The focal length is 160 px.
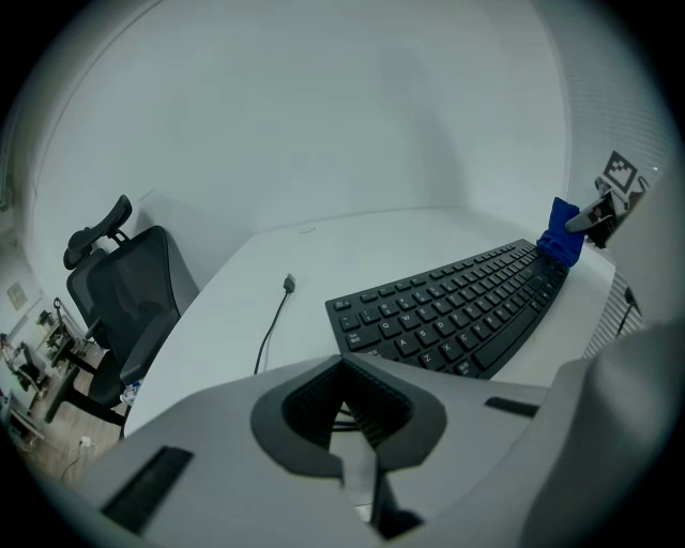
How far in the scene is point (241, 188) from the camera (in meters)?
0.442

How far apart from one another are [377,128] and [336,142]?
138 millimetres

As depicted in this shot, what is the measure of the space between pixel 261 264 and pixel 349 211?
0.346m

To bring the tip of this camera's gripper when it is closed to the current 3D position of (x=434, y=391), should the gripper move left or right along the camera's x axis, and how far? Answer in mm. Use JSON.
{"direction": "right", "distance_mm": 28}

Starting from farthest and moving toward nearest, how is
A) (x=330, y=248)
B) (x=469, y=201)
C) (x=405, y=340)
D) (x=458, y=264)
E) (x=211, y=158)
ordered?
1. (x=469, y=201)
2. (x=211, y=158)
3. (x=330, y=248)
4. (x=458, y=264)
5. (x=405, y=340)

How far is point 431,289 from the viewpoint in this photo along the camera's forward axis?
155 mm

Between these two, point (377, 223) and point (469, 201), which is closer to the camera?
point (377, 223)

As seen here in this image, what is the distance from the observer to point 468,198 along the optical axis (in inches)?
21.05

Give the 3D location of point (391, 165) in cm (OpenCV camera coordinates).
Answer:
(15.7, -35.9, 46.2)

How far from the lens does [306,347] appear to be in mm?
147

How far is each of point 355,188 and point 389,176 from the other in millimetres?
121

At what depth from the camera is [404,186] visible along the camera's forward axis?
19.73 inches

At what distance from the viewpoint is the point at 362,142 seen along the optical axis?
41.9cm

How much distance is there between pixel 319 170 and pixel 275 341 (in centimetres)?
49.3

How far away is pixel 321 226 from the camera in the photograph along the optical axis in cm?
47.3

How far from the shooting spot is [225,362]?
0.135m

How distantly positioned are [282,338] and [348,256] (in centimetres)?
18.2

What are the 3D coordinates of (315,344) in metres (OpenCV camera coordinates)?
(-0.027, 0.068, 0.149)

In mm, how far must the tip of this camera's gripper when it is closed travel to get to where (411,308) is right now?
66

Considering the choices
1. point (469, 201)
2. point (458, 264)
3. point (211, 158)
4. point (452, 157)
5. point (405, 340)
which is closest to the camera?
point (405, 340)

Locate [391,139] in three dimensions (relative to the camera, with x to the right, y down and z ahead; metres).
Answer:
(0.153, -0.431, 0.418)

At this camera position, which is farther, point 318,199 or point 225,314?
point 318,199

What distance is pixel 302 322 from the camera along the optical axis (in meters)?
0.173

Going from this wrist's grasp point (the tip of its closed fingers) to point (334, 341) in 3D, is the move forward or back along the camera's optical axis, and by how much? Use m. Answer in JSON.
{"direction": "forward", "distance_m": 0.039}

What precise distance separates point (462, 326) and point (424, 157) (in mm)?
589

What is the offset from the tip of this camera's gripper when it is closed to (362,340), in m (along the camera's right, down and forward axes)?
(0.007, -0.002, 0.010)
